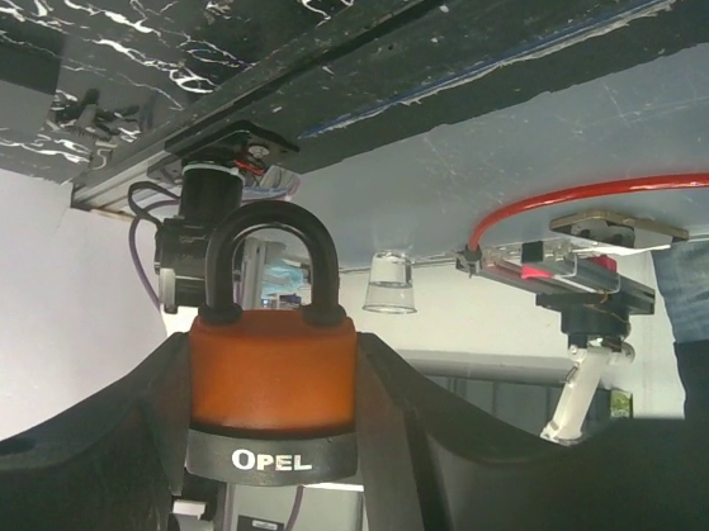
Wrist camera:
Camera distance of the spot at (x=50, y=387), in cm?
70.0 cm from the camera.

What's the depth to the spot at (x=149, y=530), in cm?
8.7 cm.

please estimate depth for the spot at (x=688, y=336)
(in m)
1.008 m or so.

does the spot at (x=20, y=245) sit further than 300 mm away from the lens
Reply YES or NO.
YES

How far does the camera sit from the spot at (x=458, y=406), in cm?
It's roughly 9.4 cm from the lens.

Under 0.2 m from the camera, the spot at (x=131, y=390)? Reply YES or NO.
YES

